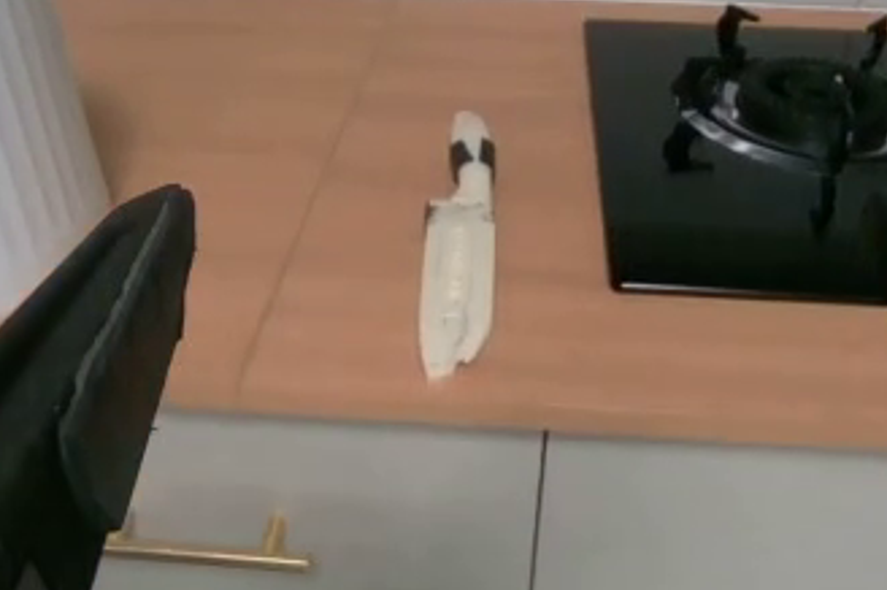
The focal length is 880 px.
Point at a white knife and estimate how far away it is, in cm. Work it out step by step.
Pixel: (458, 280)
Edges: (425, 244), (493, 244)
Apparent size = 493 − 425 = 68 px
Physical size ≈ 4.0 cm
Depth = focal length × physical size / apparent size = 880 × 4.0 / 68 = 51.8 cm
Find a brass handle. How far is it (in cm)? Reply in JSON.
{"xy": [266, 558], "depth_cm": 51.1}
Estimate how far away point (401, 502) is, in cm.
47.1
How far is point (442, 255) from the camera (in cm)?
51.4
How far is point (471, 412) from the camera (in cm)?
43.0
